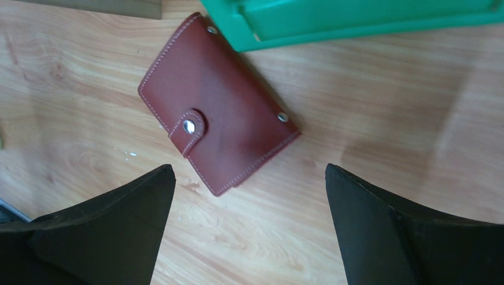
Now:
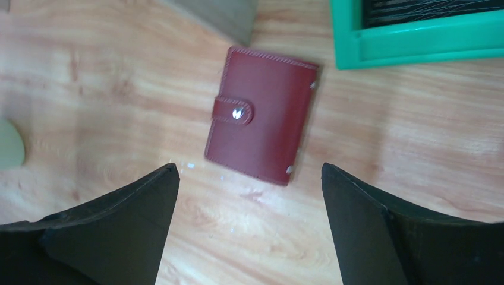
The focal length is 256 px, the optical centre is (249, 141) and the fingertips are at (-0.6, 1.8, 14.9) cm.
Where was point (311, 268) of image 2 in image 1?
[253, 259]
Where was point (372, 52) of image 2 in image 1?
[268, 29]
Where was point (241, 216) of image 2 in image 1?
[184, 205]
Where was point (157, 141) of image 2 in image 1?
[101, 128]
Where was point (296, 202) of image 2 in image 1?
[232, 196]
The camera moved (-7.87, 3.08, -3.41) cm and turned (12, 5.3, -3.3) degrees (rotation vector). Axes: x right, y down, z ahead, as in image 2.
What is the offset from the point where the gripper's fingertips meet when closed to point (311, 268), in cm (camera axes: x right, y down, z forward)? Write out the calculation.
In image 1: (253, 259)
Lens distortion: small
Without the rotation = (253, 259) rotated by (-12, -5.3, 3.3) degrees = (219, 332)
Shift in x = 219 - 311 = -92 px
Pixels from centre = 219 - 249 = -30 px
Depth = (focal length · move right - pixels from centre · move ahead) / shift = (256 · (-7.87) - (-30) · (-3.41)) / (-92) = (-2014.72 - 102.3) / (-92) = -2117.02 / (-92) = 23.0 cm
Right of the camera ≈ 5.6 cm
Down from the camera ≈ 11.6 cm
Offset = (right, down, depth) - fingertips = (5.6, 11.6, 23.0) - (-0.6, 1.8, 14.9) = (6.2, 9.8, 8.1) cm
Would closing now pinch that exact spot? no
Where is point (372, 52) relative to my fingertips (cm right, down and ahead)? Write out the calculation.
In image 1: (268, 29)
Lens distortion: small
Without the rotation = (268, 29) rotated by (-12, -5.3, 3.3) degrees = (248, 89)
Shift in x = 248 - 372 = -124 px
Pixels from centre = 248 - 249 = -1 px
Depth = (focal length · move right - pixels from centre · move ahead) / shift = (256 · (-7.87) - (-1) · (-3.41)) / (-124) = (-2014.72 - 3.41) / (-124) = -2018.13 / (-124) = 16.3 cm
Right of the camera = (x - centre x) · depth / focal length = (372 - 249) · 16.3 / 256 = 7.8 cm
Down from the camera = (y - centre y) · depth / focal length = (52 - 141) · 16.3 / 256 = -5.7 cm
Offset = (right, down, depth) - fingertips = (7.8, -5.7, 16.3) - (-0.6, 1.8, 14.9) = (8.4, -7.5, 1.4) cm
Would closing now pinch that exact spot? no
